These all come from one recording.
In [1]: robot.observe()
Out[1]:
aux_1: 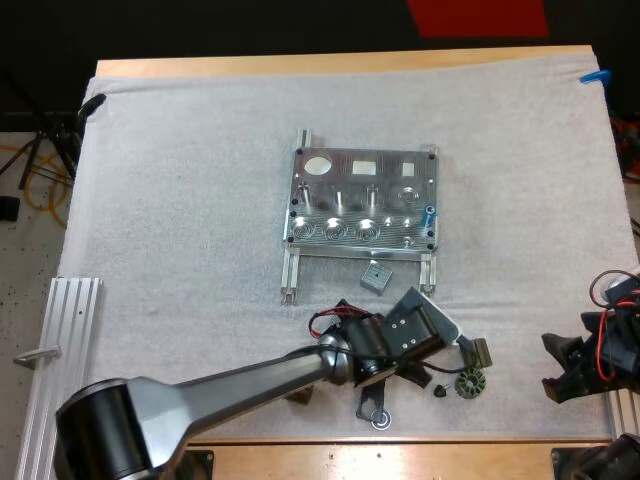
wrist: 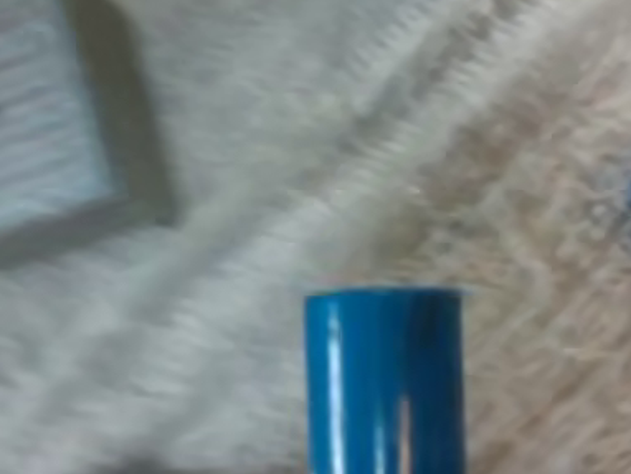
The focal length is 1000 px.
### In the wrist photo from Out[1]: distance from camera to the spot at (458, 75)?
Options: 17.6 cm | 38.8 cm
17.6 cm

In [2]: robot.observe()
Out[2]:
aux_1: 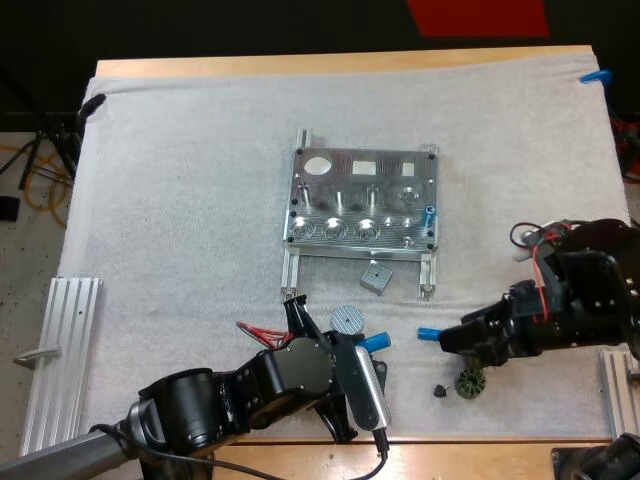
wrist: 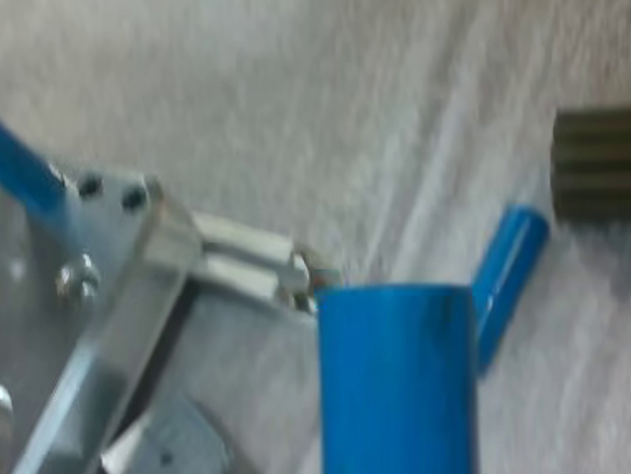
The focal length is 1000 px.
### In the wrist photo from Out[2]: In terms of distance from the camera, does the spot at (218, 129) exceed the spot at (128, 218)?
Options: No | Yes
Yes

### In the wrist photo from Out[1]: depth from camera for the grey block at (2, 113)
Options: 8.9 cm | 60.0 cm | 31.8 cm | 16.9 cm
16.9 cm

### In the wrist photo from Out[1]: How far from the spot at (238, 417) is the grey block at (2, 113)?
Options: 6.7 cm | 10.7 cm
6.7 cm

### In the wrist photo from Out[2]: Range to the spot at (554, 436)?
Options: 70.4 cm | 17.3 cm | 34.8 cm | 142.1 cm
34.8 cm

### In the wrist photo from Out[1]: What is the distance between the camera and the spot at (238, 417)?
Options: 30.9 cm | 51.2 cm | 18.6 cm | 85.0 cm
18.6 cm

